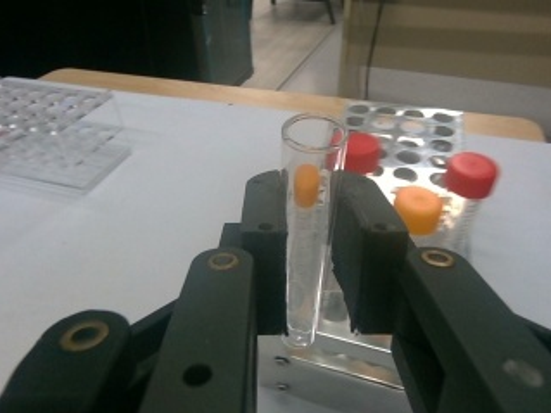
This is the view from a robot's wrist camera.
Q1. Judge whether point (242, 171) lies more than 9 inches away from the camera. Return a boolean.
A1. True

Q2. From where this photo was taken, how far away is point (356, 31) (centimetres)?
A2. 145.0 centimetres

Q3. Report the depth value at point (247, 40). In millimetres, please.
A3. 2047 millimetres

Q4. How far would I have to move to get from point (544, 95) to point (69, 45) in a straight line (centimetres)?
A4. 233.1 centimetres

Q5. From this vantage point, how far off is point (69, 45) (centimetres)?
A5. 119.4 centimetres

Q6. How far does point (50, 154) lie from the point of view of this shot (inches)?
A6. 14.2 inches

